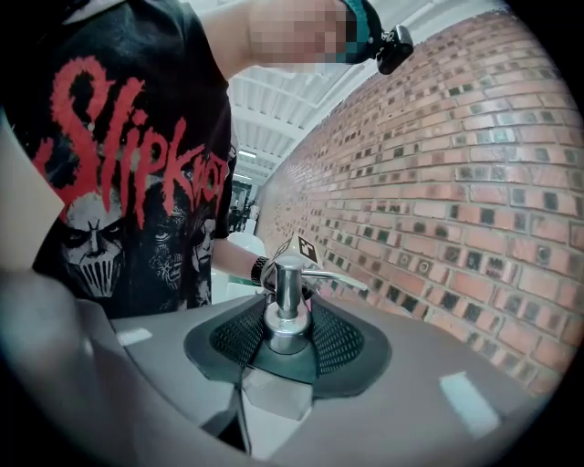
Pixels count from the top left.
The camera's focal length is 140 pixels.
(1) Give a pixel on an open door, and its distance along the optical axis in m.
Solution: There isn't an open door in this view.
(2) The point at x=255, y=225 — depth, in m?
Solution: Somewhere near 4.1 m.
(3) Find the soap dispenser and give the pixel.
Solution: x=286, y=309
